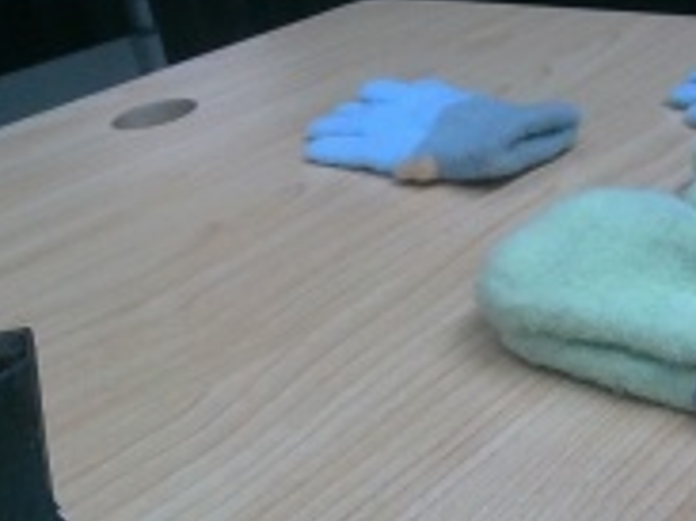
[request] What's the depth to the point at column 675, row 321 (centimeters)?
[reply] 19.1 cm
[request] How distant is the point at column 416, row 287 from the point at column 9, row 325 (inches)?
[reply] 5.6 in
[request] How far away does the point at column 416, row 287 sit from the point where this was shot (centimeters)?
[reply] 26.6 cm
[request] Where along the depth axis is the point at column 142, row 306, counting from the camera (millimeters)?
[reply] 283 mm
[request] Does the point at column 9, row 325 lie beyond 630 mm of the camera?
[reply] No
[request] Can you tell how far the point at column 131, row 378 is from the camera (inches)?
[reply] 9.6 in
